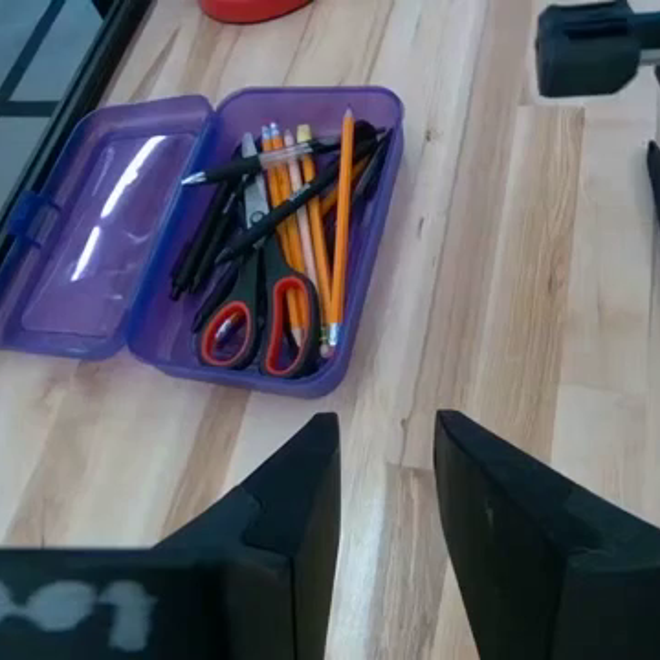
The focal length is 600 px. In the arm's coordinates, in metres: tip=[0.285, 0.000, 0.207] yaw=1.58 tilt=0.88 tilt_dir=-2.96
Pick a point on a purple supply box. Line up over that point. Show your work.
Purple supply box: pixel (237, 360)
Spot straight below the gripper: (446, 583)
Gap right in the picture: about -0.107 m
Gap up in the picture: about 0.119 m
Picture right, in the arm's axes = (cos(yaw), sin(yaw)) = (cos(1.58), sin(1.58)) = (-0.009, 1.000)
Picture up, in the arm's axes = (-sin(yaw), cos(yaw)) = (-1.000, -0.009)
Move = gap right * picture right + gap up * picture up = -0.107 * (-0.009, 1.000) + 0.119 * (-1.000, -0.009) = (-0.118, -0.108) m
Target = tip + move = (0.285, 0.000) + (-0.118, -0.108) = (0.167, -0.108) m
Distance to move = sqrt((-0.118)^2 + (-0.108)^2) = 0.160 m
Lined up already (within 0.02 m)? 0.160 >= 0.02, so no
